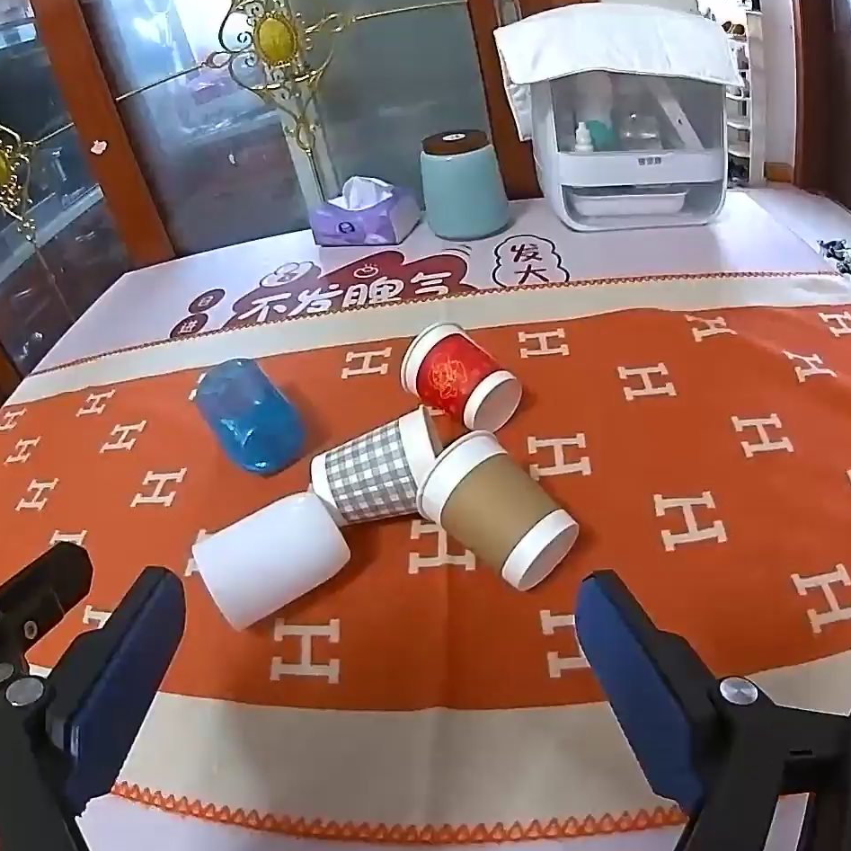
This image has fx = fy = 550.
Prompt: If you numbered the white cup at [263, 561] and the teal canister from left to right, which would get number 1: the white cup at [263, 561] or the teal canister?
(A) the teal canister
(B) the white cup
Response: B

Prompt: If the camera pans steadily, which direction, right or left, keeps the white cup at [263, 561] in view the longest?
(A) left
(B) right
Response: A

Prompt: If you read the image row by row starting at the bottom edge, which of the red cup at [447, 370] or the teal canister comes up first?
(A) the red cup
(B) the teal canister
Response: A

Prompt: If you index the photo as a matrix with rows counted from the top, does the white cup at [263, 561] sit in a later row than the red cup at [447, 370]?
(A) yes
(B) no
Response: A

